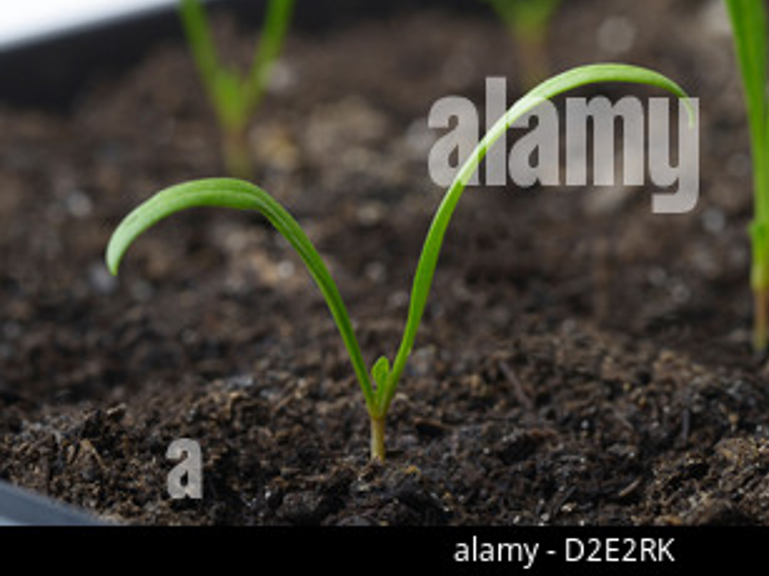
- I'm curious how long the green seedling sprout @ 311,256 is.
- about 5.1 cm
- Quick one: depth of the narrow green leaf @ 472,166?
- about 18.4 cm
